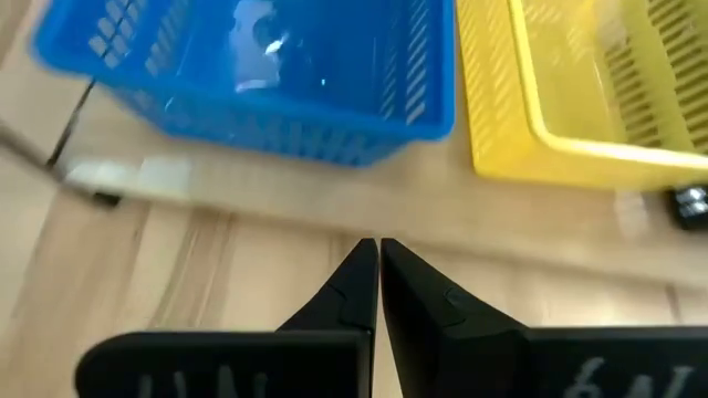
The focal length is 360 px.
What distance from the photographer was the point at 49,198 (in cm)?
16.6

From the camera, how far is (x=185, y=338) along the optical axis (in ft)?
0.119

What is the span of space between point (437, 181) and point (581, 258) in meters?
0.077

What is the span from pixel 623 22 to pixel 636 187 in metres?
0.119

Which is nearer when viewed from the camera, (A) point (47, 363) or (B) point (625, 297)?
(A) point (47, 363)

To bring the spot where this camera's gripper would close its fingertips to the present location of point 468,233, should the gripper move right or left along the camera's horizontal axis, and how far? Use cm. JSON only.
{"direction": "right", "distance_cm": 4.1}

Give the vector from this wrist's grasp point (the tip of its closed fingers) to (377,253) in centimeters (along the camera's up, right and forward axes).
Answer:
(0.4, -0.4, -1.5)

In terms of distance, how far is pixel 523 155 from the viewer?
135 mm

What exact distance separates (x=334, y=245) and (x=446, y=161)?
0.069m

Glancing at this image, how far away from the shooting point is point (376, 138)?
113 mm

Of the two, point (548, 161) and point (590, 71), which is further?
point (590, 71)

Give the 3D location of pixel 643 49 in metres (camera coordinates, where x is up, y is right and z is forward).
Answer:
(0.085, 0.169, 0.207)

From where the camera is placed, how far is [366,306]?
0.217 ft

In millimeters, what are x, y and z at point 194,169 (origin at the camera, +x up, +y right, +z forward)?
(11, -62, 142)

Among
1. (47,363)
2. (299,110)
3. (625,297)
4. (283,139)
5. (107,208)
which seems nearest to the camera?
(299,110)

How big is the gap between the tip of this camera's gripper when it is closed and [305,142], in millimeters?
49

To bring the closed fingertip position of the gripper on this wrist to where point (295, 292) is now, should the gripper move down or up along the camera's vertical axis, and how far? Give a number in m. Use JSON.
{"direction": "down", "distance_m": 0.028}

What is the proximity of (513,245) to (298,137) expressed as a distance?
10.8 centimetres

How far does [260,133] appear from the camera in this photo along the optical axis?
12.2cm

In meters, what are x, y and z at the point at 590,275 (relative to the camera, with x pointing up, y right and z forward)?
(-0.046, 0.141, 0.211)

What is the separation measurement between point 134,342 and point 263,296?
141mm

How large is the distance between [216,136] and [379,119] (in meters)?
0.067

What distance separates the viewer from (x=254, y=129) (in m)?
0.120

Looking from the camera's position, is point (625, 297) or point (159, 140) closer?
point (159, 140)

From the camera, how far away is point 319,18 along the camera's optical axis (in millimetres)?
188

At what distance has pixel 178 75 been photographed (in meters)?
0.159

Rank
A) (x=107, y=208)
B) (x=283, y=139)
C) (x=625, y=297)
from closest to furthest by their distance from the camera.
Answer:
1. (x=283, y=139)
2. (x=107, y=208)
3. (x=625, y=297)
